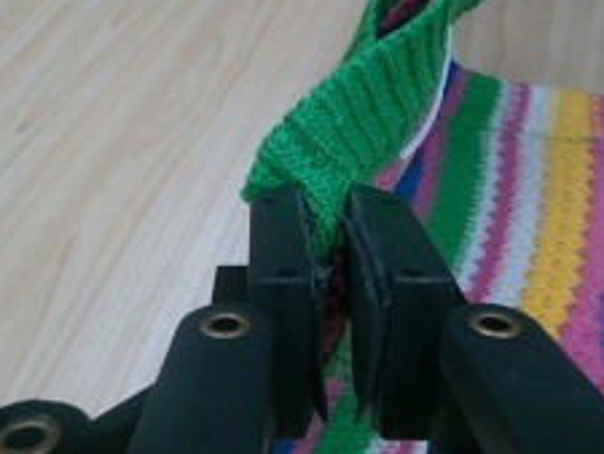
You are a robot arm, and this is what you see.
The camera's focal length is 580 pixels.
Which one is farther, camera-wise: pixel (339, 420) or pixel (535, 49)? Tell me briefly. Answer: Probably pixel (535, 49).
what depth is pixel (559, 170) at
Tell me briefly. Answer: I'd say 20.1 centimeters.
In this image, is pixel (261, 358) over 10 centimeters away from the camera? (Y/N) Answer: N
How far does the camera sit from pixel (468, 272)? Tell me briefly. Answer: Somewhere near 18.6 centimeters.
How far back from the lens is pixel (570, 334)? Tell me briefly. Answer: I'd say 17.0 centimeters.
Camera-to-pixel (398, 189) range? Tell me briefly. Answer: I'd say 20.6 centimeters.
